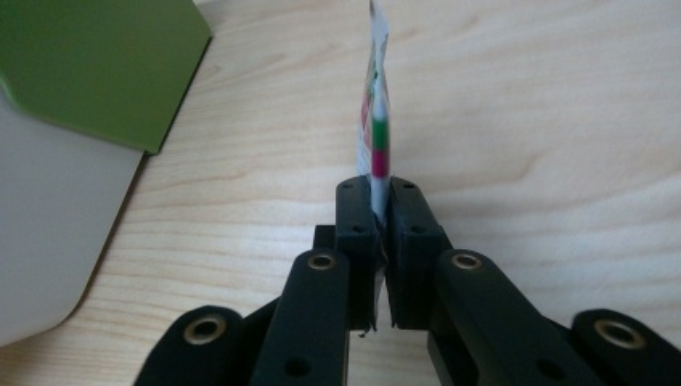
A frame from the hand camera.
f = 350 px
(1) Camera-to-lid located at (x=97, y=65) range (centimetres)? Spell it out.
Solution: Seventeen centimetres
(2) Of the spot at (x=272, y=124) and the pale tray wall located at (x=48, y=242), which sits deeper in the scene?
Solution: The spot at (x=272, y=124)
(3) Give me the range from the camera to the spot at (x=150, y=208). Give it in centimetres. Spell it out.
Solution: Nineteen centimetres
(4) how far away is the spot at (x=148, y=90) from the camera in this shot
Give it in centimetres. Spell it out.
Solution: Twenty centimetres
